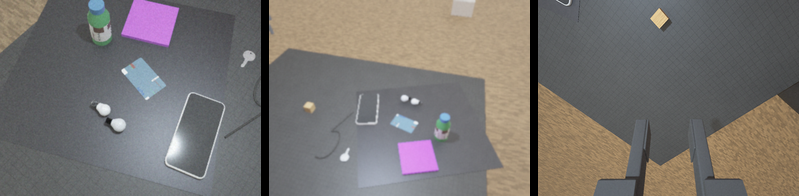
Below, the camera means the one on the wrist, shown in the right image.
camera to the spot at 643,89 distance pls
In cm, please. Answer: 43.6
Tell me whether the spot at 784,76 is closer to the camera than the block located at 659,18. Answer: No.
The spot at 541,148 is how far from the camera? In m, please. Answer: 2.022
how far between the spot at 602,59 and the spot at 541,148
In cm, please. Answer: 233.2
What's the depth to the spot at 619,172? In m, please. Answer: 2.170
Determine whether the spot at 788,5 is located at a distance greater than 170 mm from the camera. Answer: Yes.
